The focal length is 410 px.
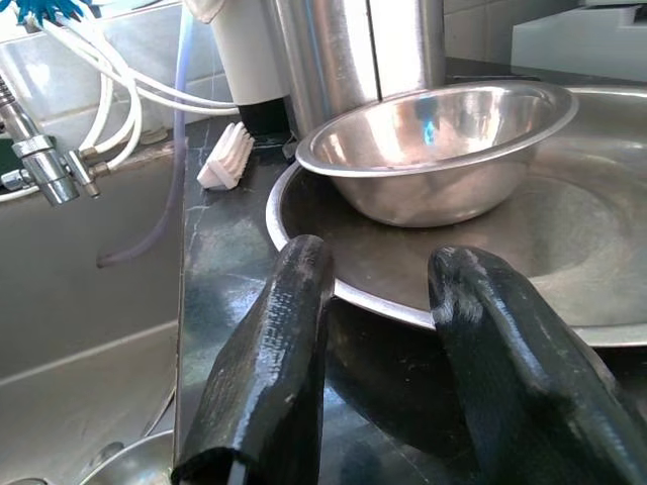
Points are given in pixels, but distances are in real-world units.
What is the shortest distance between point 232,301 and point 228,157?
0.14 metres

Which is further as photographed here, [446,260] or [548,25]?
[548,25]

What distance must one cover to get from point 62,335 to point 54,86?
0.946 ft

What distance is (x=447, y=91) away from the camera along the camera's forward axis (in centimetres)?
22.9

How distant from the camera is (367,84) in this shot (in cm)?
25.1

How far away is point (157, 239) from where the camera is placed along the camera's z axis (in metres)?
0.46

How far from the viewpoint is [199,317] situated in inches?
6.79

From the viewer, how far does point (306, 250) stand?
3.57 inches

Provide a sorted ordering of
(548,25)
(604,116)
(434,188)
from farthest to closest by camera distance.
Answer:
(548,25)
(604,116)
(434,188)

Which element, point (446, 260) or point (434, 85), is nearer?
point (446, 260)

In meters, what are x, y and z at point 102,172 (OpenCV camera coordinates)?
(-0.177, -0.048, 0.329)

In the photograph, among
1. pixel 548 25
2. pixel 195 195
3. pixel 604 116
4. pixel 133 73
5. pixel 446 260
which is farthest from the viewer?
pixel 548 25

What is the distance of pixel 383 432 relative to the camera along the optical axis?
0.361 feet

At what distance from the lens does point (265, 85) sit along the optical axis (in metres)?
0.35

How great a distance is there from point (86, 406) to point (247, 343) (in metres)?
0.50

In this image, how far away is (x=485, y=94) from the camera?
21.4cm

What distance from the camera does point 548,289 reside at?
0.15m

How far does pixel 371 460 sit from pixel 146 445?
0.33 metres

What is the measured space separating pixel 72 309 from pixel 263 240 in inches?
15.19

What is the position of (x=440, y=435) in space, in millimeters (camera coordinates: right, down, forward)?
(31, 54, 106)

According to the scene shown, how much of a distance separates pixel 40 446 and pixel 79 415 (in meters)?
0.04

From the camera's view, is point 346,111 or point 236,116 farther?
point 236,116

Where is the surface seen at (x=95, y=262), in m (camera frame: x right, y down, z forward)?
(-0.256, 0.035, 0.460)
